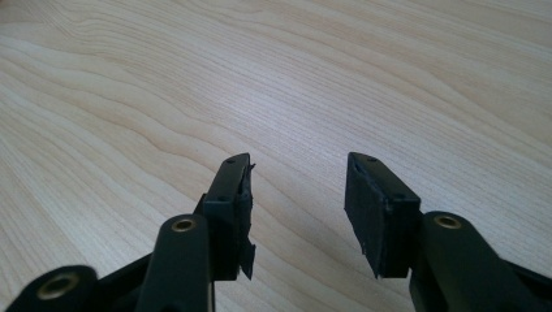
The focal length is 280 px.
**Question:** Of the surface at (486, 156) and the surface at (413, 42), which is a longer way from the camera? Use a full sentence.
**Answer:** Between the surface at (413, 42) and the surface at (486, 156), the one that lies farther from the camera is the surface at (413, 42).

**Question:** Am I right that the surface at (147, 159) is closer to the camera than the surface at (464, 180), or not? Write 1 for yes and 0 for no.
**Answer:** 0

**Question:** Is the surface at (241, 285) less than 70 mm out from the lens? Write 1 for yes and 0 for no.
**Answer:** 0

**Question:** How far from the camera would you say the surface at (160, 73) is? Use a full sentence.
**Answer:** The camera's distance to the surface at (160, 73) comes out to 202 mm.

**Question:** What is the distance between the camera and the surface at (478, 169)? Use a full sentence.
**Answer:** The surface at (478, 169) sits 143 mm from the camera.

